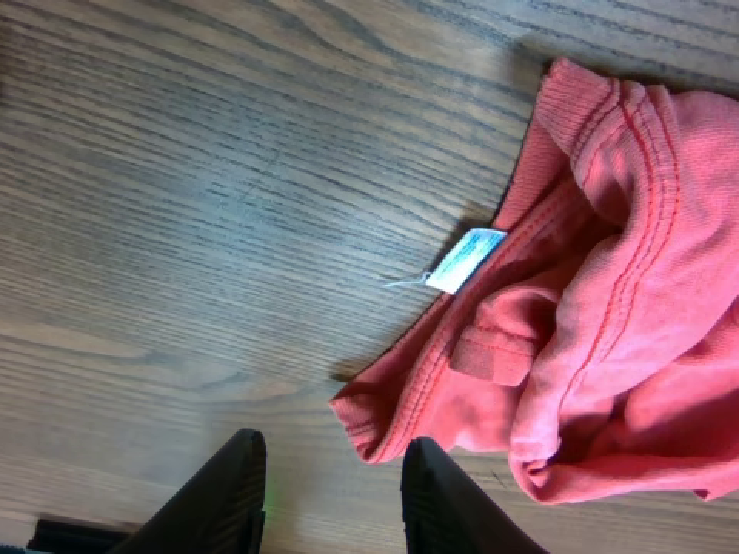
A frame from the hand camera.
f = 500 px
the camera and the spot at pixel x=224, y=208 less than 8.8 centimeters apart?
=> No.
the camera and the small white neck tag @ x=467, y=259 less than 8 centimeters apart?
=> No.
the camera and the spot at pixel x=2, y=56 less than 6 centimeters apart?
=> No.
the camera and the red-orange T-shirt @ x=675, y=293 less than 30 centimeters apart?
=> Yes.
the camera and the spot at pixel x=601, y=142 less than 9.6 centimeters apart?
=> No.
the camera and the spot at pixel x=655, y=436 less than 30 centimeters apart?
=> Yes.
